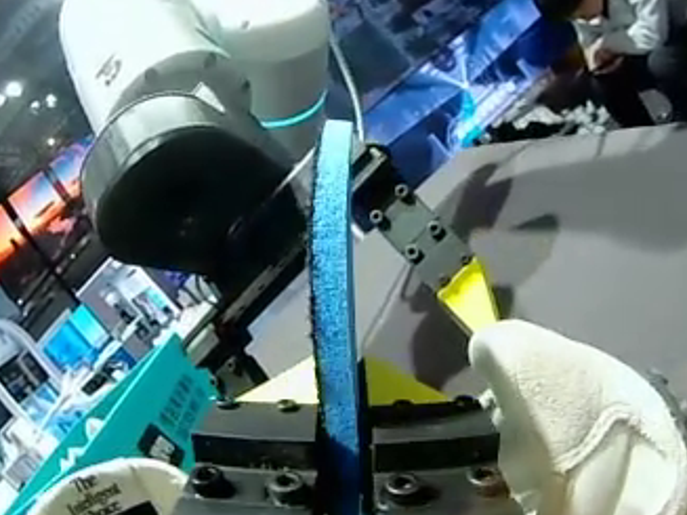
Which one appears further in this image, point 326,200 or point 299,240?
point 299,240

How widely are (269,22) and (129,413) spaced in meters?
0.427

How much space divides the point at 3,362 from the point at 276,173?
599.1 cm

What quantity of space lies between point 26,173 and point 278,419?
7093 millimetres

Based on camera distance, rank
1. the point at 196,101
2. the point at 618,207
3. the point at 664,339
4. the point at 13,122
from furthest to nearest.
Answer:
1. the point at 13,122
2. the point at 618,207
3. the point at 664,339
4. the point at 196,101

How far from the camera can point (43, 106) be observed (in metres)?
4.944

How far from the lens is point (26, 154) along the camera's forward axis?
516.2cm

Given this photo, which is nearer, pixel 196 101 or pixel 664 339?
pixel 196 101

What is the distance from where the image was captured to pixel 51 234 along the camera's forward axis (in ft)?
18.274

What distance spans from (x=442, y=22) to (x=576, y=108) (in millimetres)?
1080

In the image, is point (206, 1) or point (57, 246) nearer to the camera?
point (206, 1)

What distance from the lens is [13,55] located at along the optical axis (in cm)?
390.6

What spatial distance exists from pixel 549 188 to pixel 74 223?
683.4 centimetres

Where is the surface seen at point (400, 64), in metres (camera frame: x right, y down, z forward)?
(0.335, -1.149, 2.467)

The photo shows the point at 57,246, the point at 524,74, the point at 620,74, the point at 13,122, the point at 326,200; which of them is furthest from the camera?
the point at 57,246

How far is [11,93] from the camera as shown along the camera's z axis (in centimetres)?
435.8

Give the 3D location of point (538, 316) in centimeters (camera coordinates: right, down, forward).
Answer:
(14.0, 4.6, 29.9)

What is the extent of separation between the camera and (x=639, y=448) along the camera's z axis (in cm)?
9.2

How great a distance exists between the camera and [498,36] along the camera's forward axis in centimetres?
239.6

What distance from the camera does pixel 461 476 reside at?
7.3 centimetres

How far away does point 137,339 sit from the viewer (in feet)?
18.674

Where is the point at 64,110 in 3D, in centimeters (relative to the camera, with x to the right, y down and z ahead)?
(-408.5, -196.2, 526.3)

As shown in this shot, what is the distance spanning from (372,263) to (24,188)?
6.674 metres
